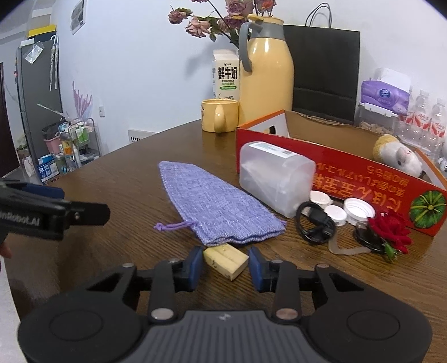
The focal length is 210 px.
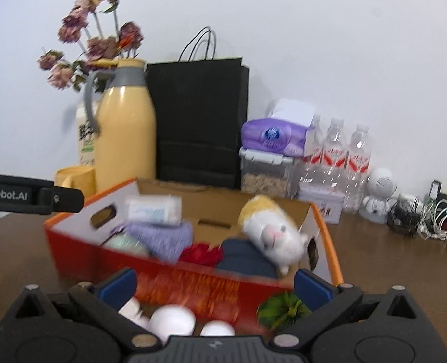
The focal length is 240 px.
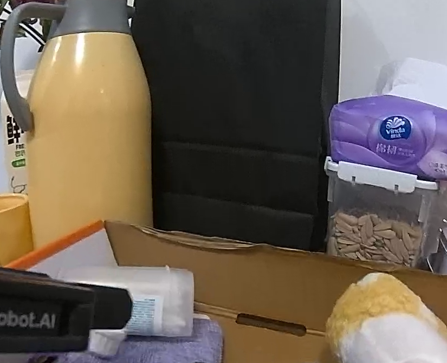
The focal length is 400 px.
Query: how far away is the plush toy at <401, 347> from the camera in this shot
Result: 0.158 metres
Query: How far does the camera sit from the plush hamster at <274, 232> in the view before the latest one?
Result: 0.252 metres
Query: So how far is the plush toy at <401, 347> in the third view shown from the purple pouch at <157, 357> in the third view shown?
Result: 0.136 metres
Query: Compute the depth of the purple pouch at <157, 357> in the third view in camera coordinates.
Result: 0.215 metres
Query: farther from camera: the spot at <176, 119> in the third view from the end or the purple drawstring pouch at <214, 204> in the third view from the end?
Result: the spot at <176, 119> in the third view from the end
